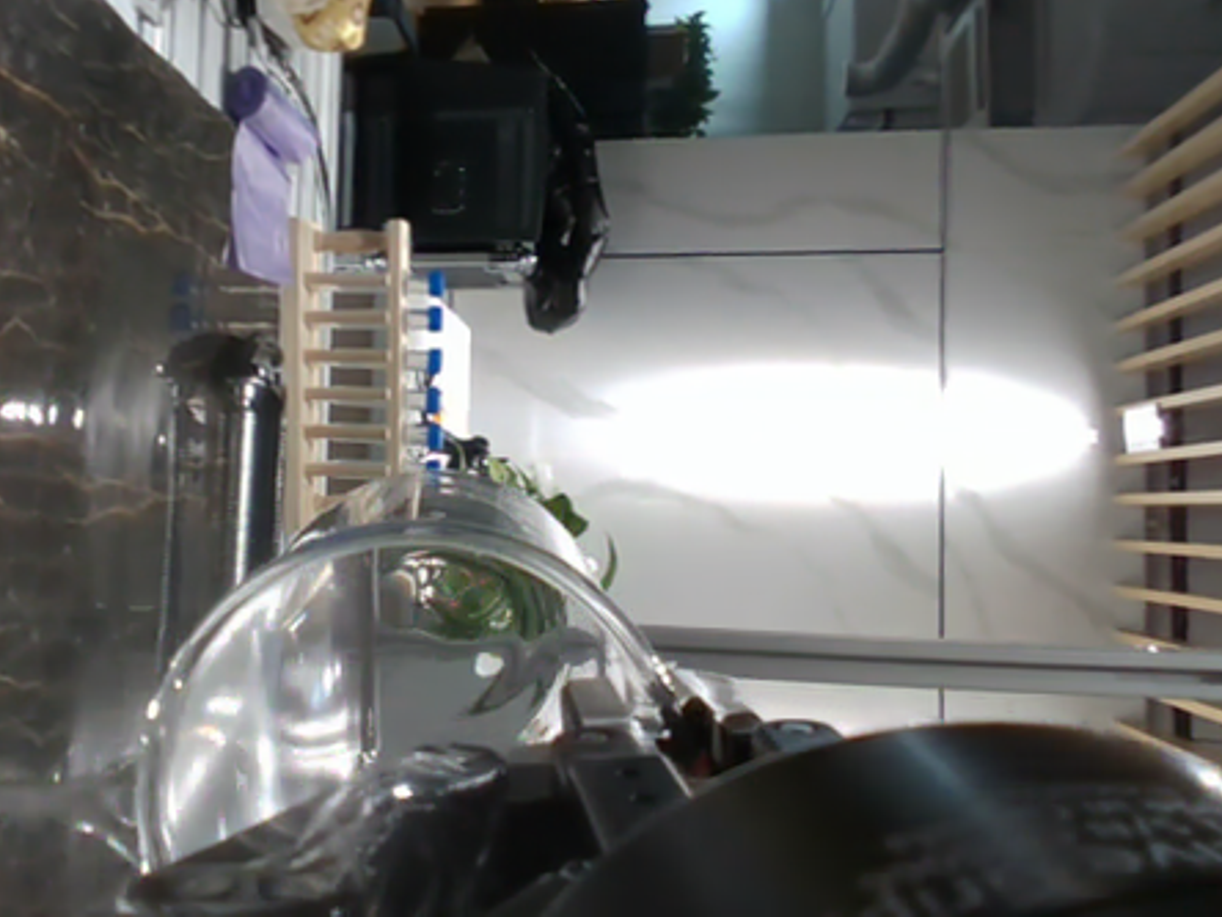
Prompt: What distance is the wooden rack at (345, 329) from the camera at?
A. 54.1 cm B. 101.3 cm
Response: B

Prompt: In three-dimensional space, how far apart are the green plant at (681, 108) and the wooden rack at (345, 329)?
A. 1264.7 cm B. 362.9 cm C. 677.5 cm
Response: B

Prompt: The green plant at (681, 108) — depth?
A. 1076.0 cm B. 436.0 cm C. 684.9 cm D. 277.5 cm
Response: B

